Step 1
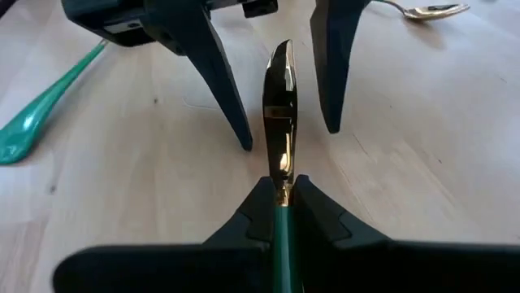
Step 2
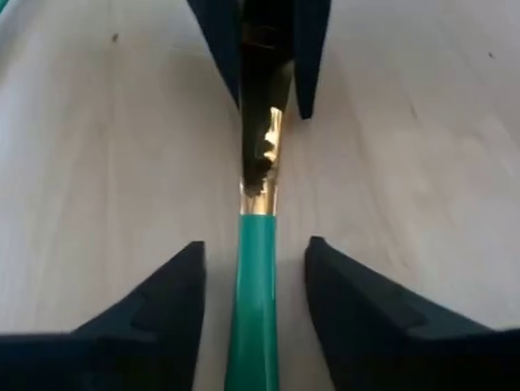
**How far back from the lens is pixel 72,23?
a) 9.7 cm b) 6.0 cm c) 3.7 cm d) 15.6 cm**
d

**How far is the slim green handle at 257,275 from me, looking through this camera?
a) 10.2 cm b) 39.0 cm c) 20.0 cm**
a

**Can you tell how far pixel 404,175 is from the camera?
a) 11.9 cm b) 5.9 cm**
a

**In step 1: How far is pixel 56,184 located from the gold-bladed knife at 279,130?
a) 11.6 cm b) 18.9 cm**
a

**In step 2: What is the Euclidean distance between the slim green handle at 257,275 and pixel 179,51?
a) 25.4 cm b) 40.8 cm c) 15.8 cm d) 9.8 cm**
d

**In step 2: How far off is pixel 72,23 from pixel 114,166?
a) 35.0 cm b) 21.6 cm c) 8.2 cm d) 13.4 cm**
c

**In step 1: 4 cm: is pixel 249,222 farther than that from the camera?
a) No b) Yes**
b

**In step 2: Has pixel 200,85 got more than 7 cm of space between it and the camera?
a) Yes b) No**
a

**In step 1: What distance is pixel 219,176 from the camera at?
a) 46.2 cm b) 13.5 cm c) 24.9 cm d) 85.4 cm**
b

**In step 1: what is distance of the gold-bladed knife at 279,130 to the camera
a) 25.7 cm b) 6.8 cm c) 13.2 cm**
c

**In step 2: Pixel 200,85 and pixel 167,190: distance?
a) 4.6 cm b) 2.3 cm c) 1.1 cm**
a

